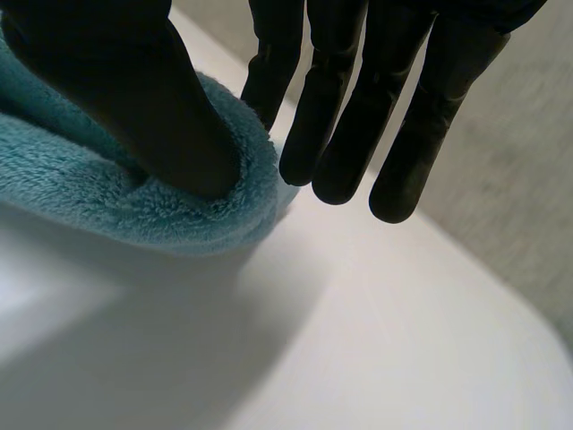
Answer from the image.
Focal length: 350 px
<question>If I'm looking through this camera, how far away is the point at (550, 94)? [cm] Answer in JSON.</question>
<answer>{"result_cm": 52.9}</answer>
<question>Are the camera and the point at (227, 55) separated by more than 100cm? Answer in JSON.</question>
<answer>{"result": false}</answer>
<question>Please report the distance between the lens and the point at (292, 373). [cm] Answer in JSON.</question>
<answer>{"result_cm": 19.7}</answer>
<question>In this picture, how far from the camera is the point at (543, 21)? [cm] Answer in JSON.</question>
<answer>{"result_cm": 51.2}</answer>
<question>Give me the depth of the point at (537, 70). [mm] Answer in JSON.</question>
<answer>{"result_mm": 528}</answer>
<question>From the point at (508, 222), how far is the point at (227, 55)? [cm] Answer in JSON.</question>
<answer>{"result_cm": 60.8}</answer>
